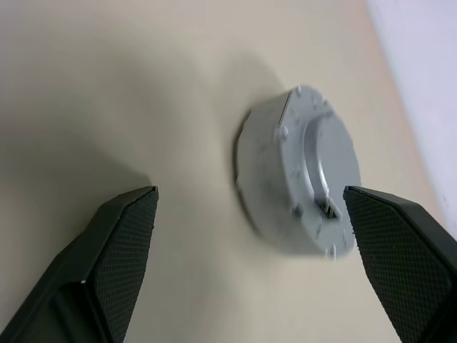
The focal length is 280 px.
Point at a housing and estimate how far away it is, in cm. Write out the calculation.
Position in the image: (300, 171)
Edge pixels: (297, 86), (297, 254)
Span in the image = 254 - 86 = 168 px
Physical span ≈ 7.7 cm
Distance from the camera = focal length * physical span / span in the image = 280 * 7.7 / 168 = 12.8 cm
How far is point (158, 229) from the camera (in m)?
0.096
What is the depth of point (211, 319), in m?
0.105
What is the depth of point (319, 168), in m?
0.119
